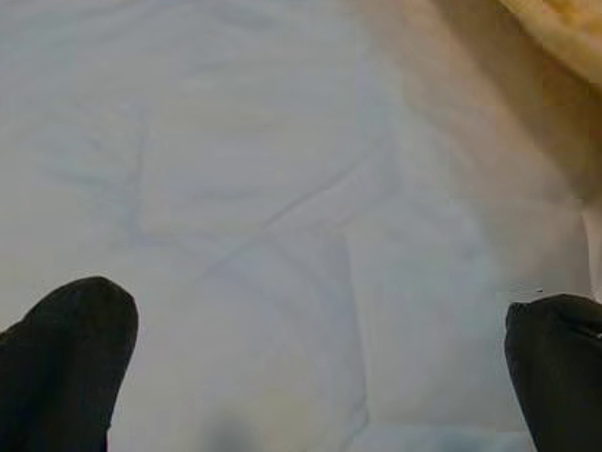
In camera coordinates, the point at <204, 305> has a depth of 241 millimeters.
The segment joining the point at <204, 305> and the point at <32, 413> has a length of 178 millimeters.
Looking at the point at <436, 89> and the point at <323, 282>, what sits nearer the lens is the point at <323, 282>.
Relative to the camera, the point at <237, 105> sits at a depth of 307 millimeters.
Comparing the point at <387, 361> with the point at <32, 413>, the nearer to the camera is the point at <32, 413>.
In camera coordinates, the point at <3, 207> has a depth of 277 millimeters.
